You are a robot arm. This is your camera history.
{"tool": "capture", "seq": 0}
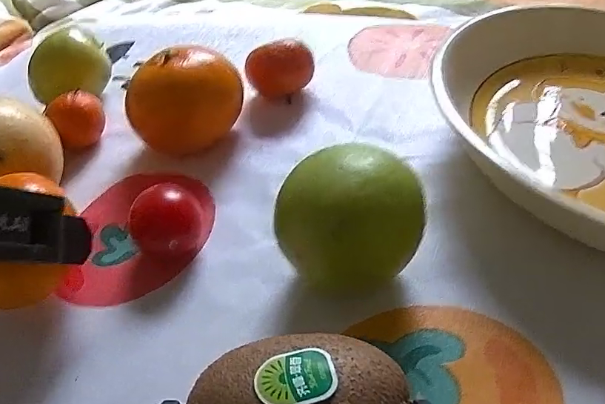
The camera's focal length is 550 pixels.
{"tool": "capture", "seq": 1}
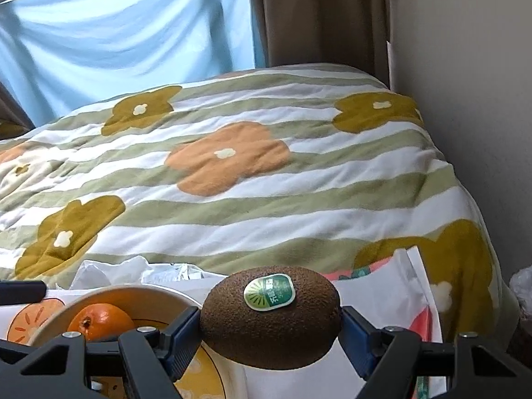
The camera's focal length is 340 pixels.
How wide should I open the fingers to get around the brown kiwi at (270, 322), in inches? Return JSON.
{"value_in": 2.1}
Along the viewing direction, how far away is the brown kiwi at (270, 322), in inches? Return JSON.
{"value_in": 4.6}
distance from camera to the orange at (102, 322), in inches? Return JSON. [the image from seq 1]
{"value_in": 8.8}
